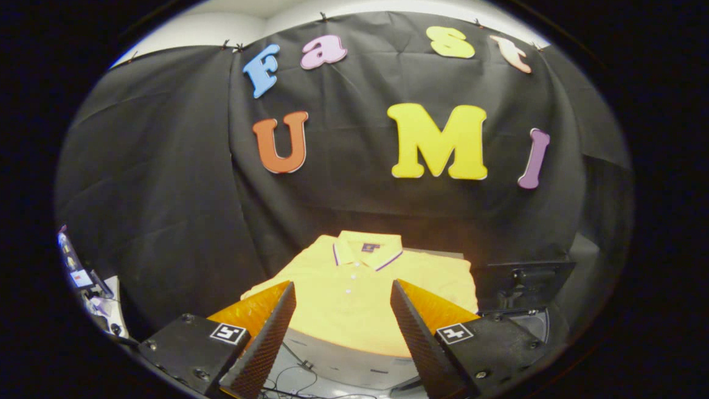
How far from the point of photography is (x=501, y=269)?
0.712 meters

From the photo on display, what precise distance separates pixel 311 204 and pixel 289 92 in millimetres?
597

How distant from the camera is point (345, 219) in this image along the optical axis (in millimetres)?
851

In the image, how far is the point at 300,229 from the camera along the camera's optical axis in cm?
95.7

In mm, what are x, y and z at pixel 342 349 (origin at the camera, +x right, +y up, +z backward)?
(-15, -243, -196)

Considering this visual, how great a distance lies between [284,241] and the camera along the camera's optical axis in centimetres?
102.4

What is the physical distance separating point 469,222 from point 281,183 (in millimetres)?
862

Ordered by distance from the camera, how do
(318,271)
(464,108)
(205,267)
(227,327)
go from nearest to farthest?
1. (227,327)
2. (318,271)
3. (464,108)
4. (205,267)

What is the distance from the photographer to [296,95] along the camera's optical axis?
0.702 m

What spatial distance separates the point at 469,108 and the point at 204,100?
1150 millimetres

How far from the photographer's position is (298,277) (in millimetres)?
336

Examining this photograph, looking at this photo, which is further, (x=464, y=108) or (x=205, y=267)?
(x=205, y=267)

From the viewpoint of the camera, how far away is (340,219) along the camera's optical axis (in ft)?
2.812

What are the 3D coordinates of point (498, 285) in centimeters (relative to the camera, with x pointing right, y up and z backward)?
(79.3, -51.7, -73.3)

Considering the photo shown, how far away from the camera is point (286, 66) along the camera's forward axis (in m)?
0.652

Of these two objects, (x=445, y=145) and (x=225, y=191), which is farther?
(x=225, y=191)

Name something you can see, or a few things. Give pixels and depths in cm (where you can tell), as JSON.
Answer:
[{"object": "pale table", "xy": [347, 363]}, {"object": "folded yellow polo shirt", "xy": [353, 290], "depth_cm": 30.5}]

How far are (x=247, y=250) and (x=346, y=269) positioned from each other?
2.729 feet
